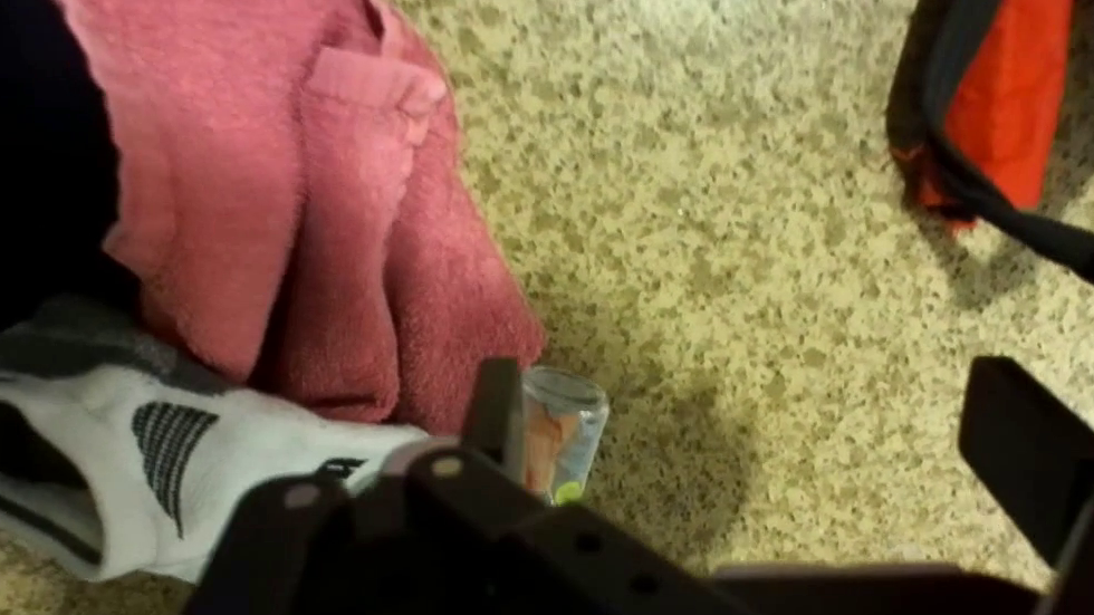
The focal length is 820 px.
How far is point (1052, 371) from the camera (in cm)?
32.0
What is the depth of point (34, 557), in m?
0.32
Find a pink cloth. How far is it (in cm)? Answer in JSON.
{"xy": [298, 236], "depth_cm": 25.2}
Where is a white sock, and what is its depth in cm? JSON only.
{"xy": [99, 448], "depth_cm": 21.1}
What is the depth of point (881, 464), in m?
0.33
